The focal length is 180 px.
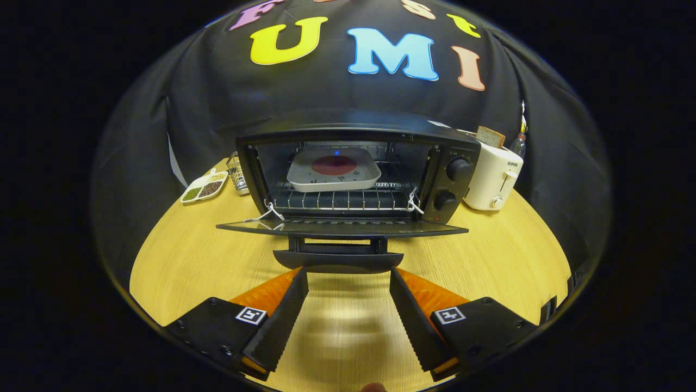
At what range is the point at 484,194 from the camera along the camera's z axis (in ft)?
0.94

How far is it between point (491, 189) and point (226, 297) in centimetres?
52.1

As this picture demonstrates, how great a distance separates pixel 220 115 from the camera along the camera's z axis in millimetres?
539

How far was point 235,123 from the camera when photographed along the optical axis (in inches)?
22.83

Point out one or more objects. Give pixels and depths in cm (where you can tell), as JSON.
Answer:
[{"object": "small wire holder", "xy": [236, 175]}, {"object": "divided white dish", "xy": [205, 186], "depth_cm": 36.7}, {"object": "white toaster", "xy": [491, 176], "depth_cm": 26.2}, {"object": "toaster oven door", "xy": [341, 227]}, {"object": "wire rack", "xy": [340, 200]}, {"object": "pale tray", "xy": [333, 170], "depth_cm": 28.8}]

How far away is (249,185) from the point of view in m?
0.20

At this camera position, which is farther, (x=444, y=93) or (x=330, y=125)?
(x=444, y=93)

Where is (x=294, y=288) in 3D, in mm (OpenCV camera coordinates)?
(-42, 73, 105)

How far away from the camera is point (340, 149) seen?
359 mm

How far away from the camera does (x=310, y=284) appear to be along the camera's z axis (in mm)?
201

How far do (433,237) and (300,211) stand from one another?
21.4cm

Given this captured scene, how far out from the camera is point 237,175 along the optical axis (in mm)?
328

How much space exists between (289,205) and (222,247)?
17.2 centimetres

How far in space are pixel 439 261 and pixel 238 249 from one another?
0.32 metres

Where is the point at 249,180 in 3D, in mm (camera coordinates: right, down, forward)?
(-130, -28, 193)

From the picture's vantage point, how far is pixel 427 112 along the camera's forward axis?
1.971 feet

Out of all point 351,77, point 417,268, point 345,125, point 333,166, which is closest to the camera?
point 345,125

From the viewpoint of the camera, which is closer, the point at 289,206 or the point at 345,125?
the point at 345,125
